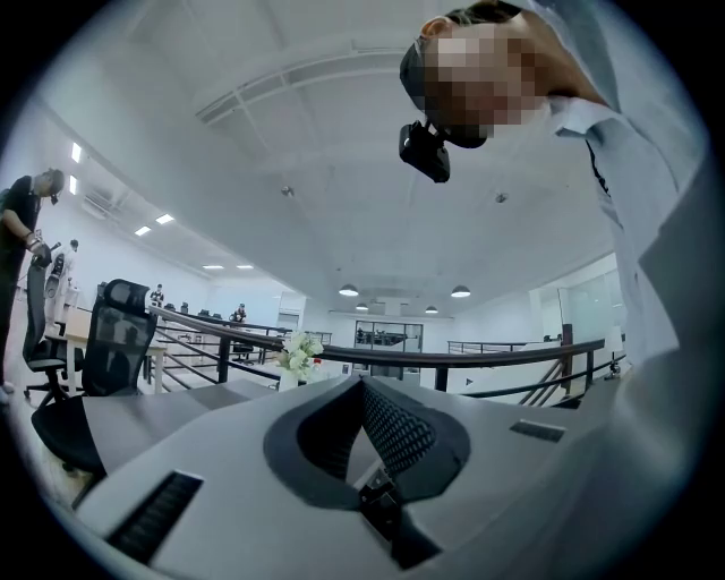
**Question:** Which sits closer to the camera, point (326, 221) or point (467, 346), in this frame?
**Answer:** point (326, 221)

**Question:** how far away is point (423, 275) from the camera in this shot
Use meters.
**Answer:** 5.85 metres

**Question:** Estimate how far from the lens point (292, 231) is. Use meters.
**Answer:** 3.81 metres

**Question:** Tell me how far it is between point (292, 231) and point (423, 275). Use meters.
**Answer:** 4.39 metres

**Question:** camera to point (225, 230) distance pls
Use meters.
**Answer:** 2.22 metres

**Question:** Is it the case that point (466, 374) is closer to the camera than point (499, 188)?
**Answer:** no

